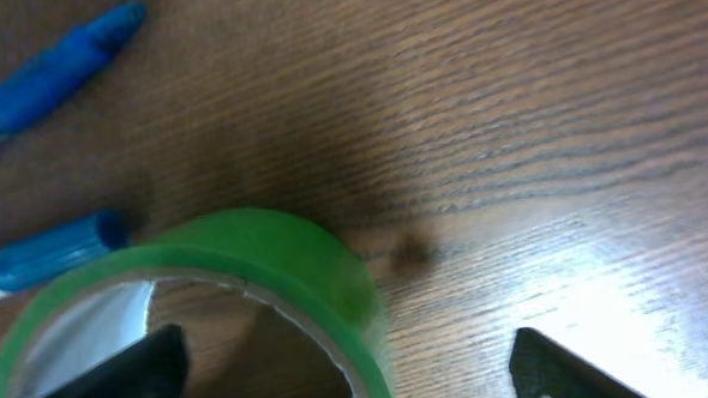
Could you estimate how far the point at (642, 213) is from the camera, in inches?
5 inches
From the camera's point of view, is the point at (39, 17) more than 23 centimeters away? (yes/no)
no
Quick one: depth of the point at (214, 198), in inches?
5 inches
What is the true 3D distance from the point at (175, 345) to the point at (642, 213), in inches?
5 inches
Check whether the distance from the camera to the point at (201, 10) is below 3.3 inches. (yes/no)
no
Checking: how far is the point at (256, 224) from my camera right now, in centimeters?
10 centimeters
